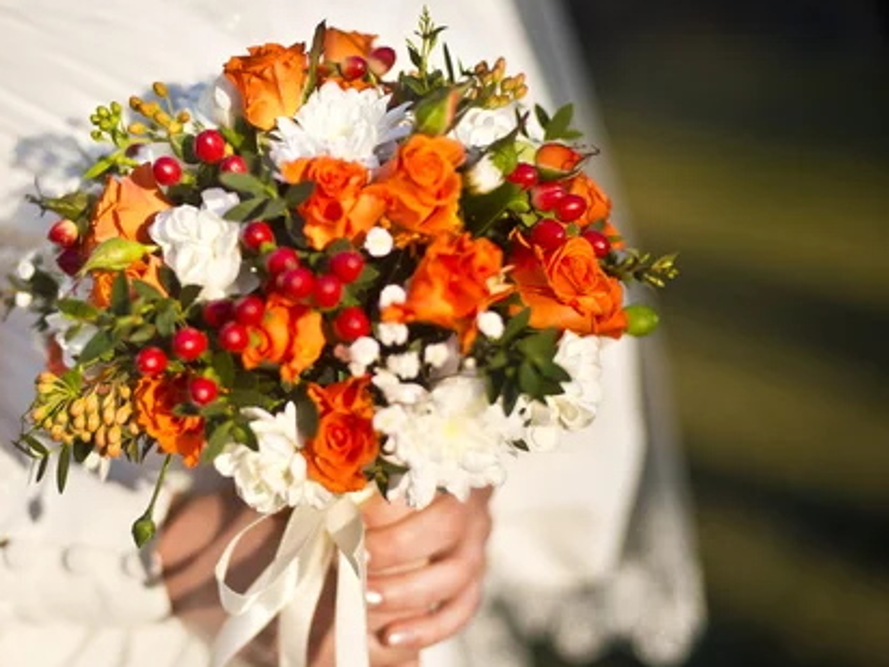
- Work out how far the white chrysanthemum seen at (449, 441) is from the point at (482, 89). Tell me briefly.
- ~15.3 cm
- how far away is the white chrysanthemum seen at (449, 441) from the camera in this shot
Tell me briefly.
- I'd say 69.2 cm.
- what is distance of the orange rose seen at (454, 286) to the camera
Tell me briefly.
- About 66.6 cm.
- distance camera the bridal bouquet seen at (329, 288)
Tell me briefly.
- It's 67.1 cm away.
